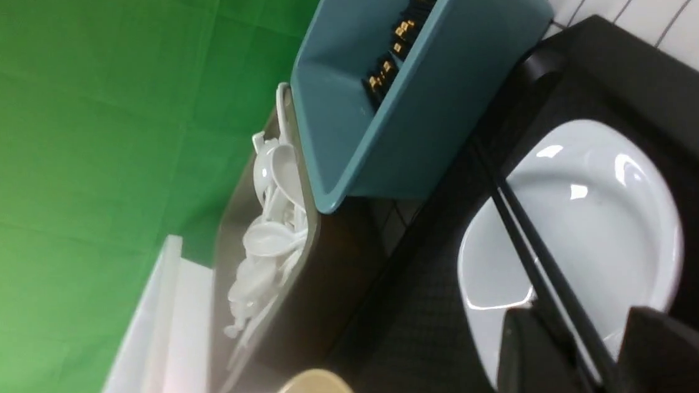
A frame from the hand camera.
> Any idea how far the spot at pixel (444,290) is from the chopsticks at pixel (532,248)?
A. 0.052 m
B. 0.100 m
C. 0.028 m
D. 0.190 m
B. 0.100 m
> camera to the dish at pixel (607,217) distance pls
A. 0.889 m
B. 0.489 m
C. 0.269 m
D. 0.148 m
C. 0.269 m
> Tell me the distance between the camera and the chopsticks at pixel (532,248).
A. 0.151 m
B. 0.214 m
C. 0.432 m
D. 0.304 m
D. 0.304 m
